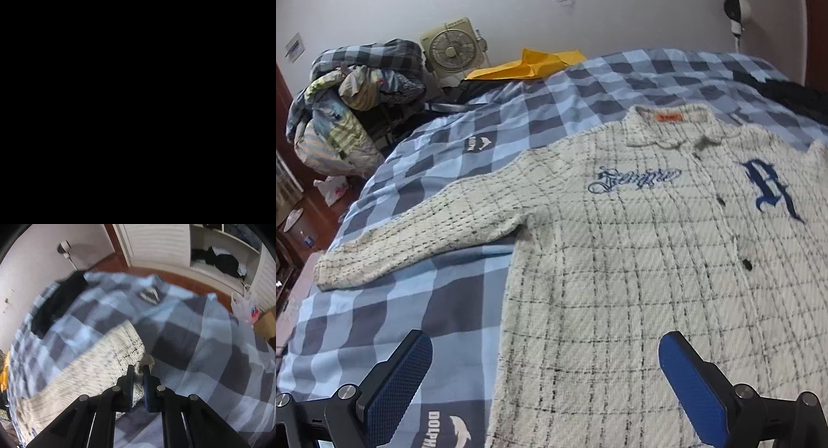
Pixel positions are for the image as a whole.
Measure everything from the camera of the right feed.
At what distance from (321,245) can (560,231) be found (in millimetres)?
2039

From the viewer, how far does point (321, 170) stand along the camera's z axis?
112.2 centimetres

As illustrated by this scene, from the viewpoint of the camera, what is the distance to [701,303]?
0.23 m

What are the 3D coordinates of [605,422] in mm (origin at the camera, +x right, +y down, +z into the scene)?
(46, 163, 177)

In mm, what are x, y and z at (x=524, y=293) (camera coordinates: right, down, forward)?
(-29, 73, 278)

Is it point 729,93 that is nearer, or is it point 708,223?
point 708,223

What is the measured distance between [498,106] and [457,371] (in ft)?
2.39

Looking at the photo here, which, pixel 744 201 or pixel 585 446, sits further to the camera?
pixel 744 201

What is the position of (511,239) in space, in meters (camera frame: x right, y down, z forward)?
(-0.051, 0.019, 0.340)

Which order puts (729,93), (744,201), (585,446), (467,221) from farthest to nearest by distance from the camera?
1. (729,93)
2. (467,221)
3. (744,201)
4. (585,446)

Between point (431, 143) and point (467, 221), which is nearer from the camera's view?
point (467, 221)

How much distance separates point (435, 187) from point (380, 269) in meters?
0.20

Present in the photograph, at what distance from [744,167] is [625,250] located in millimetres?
267

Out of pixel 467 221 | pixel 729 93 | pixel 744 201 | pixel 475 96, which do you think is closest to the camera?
pixel 744 201

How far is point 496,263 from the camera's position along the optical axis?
32.8cm

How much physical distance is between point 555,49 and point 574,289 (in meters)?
2.02

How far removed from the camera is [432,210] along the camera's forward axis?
448mm

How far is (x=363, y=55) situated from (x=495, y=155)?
132.4 cm

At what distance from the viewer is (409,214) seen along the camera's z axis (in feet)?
1.50

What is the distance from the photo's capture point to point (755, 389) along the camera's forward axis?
15.3 cm

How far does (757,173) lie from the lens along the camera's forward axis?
0.34 metres

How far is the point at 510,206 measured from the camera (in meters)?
0.39

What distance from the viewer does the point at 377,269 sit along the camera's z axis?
0.37 metres
